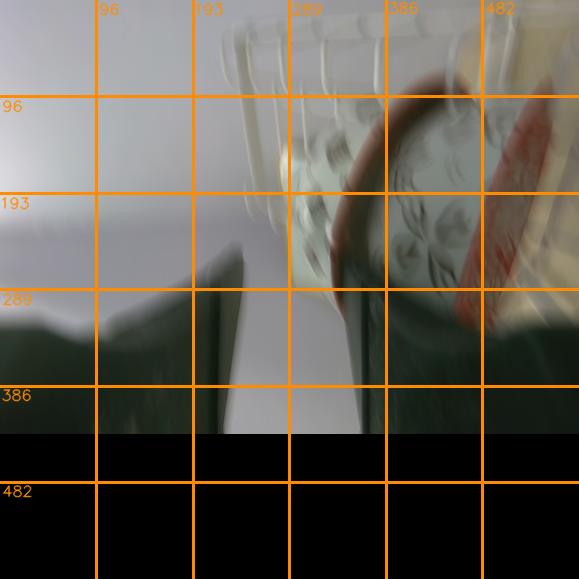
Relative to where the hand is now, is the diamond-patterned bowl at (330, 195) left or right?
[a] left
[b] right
[b] right
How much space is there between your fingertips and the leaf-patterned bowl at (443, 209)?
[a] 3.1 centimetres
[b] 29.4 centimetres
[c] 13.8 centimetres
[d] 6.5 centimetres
[d] 6.5 centimetres
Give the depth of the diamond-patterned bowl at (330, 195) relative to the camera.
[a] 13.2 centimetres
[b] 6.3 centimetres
[a] 13.2 centimetres
